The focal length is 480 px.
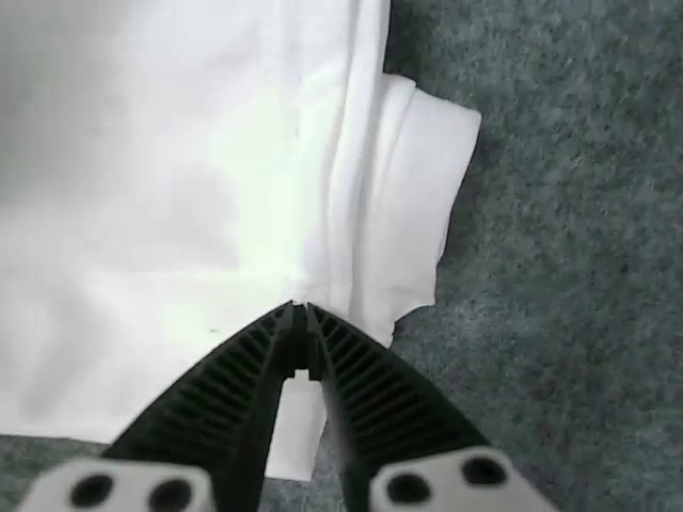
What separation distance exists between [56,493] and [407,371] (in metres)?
0.07

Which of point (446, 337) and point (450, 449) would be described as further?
point (446, 337)

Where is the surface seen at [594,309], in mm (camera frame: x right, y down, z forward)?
(83, 20, 155)

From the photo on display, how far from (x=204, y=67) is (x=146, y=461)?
0.307 feet

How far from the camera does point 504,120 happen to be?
137mm

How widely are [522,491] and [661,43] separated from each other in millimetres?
122

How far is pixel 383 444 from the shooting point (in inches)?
3.31

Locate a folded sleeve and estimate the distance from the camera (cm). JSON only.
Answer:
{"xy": [422, 181], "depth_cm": 13.0}

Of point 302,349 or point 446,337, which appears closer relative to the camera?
point 302,349

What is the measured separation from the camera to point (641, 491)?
0.581ft

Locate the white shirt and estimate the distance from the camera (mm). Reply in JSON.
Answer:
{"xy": [161, 160], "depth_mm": 133}

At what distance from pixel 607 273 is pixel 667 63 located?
0.202 ft

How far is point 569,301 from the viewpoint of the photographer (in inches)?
6.08

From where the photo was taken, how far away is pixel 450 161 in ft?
0.42

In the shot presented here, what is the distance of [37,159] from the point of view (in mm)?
138

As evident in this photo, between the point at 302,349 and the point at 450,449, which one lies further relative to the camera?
the point at 302,349

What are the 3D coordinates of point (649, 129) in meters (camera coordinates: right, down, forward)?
(0.089, -0.034, 0.137)

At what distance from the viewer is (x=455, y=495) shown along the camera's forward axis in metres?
0.07

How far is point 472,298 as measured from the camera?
0.503ft
